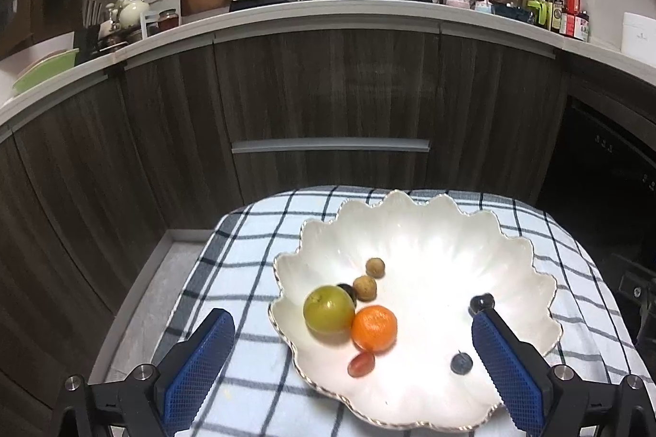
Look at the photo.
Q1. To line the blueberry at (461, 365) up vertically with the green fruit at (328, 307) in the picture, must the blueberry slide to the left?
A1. yes

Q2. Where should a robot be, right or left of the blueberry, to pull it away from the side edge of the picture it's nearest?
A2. left

